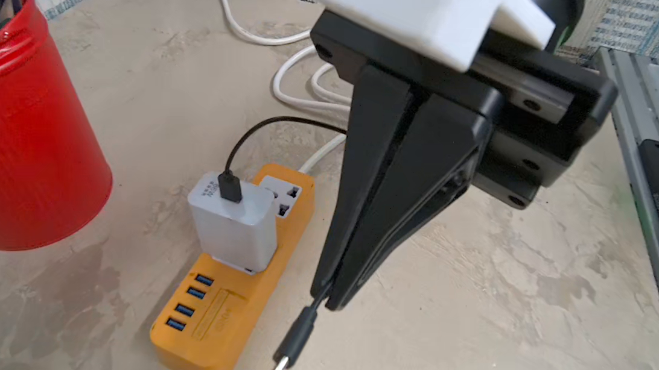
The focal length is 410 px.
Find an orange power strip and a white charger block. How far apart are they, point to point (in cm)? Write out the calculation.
Orange power strip: pixel (208, 318), depth ≈ 25.3 cm
White charger block: pixel (236, 228), depth ≈ 24.9 cm
Difference in the image plane ≈ 5.6 cm
Depth difference = 25.3 - 24.9 = 0.4 cm
Straight-line distance = sqrt(difference in the image plane^2 + depth difference^2) = sqrt(5.6^2 + 0.4^2) = 5.6 cm
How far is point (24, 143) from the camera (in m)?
0.261
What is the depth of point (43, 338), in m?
0.265
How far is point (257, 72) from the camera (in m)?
0.483
